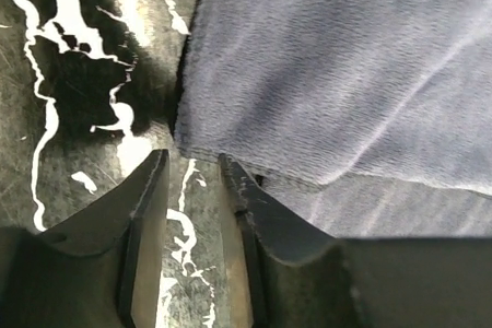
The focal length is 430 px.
The straight-line distance between the gripper tips and the towel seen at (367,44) is 9 cm.
